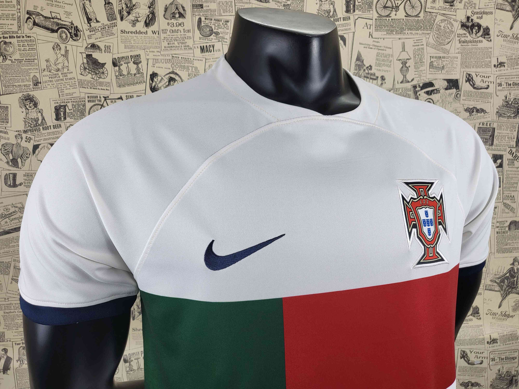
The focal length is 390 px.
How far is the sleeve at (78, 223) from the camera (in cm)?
36.1
